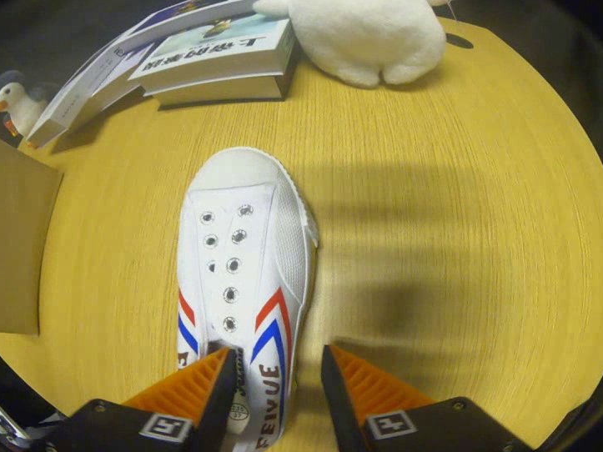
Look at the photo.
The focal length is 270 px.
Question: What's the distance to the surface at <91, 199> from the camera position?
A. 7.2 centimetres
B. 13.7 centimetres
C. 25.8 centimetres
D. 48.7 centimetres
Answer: C.

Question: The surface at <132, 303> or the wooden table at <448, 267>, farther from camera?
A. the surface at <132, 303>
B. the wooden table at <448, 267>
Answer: A.

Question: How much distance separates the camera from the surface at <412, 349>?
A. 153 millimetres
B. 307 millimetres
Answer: A.

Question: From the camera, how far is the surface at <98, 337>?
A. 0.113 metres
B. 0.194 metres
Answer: B.

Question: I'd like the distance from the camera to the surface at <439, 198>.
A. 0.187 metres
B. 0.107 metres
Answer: A.

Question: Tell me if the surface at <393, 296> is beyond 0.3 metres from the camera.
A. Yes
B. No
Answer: B.

